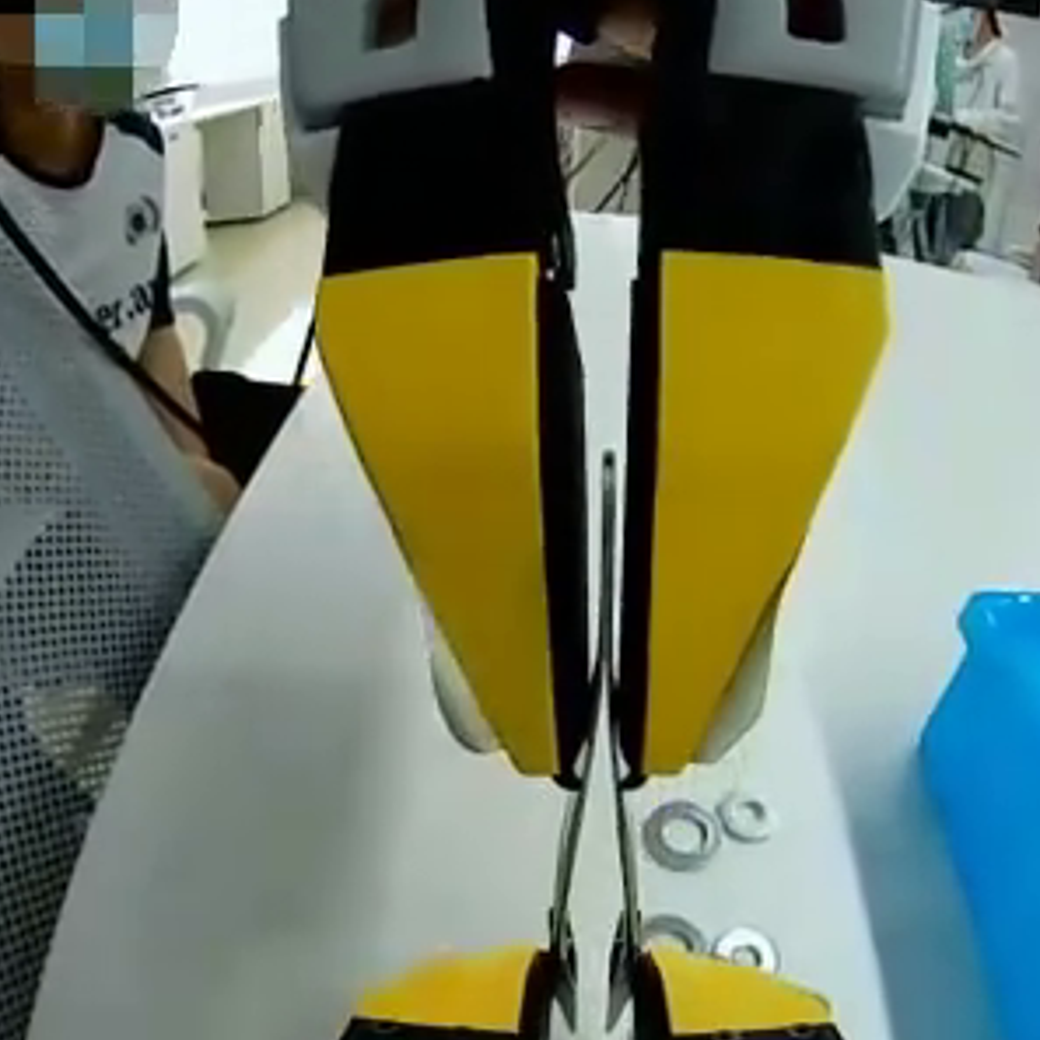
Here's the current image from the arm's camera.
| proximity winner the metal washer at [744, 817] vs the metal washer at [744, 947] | The metal washer at [744, 947] |
